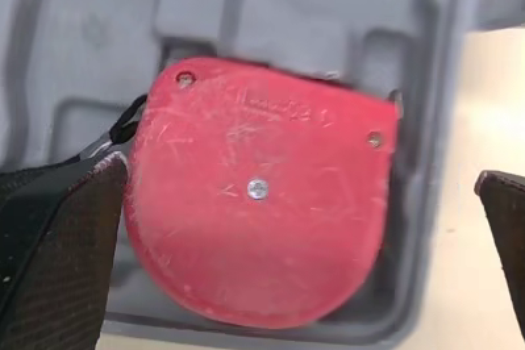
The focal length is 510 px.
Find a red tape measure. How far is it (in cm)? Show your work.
Location: (262, 209)
Edge pixels: (235, 324), (277, 70)
Size in pixels = √((277 − 235)² + (324 − 70)²) = 257 px
Real size ≈ 5.5 cm
Depth = focal length × real size ÷ size in pixels = 510 × 5.5 ÷ 257 = 10.9 cm
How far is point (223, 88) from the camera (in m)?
0.112
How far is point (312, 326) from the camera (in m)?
0.121
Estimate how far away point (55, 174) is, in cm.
8.0
